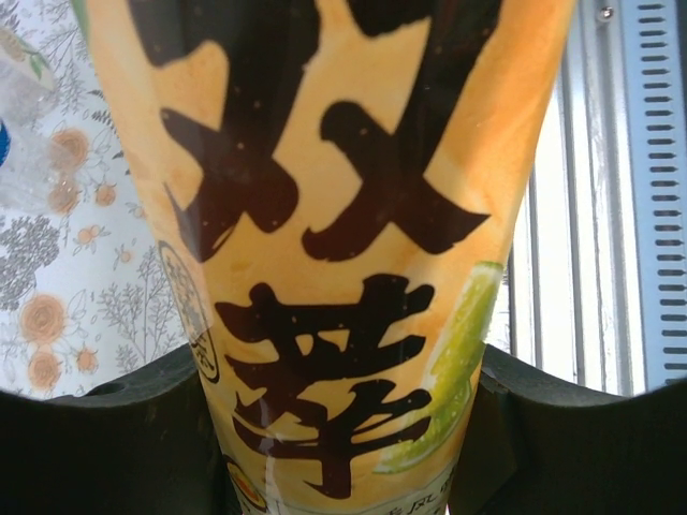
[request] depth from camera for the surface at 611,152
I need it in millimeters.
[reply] About 320 mm from the camera.
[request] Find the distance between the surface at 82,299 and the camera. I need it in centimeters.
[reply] It's roughly 34.9 cm from the lens.
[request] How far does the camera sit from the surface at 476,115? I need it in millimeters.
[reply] 48 mm.
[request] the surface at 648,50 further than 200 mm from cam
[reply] Yes
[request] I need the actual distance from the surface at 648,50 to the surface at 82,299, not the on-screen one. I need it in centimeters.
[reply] About 49.8 cm apart.
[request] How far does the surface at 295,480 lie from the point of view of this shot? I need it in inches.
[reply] Roughly 3.1 in from the viewpoint.
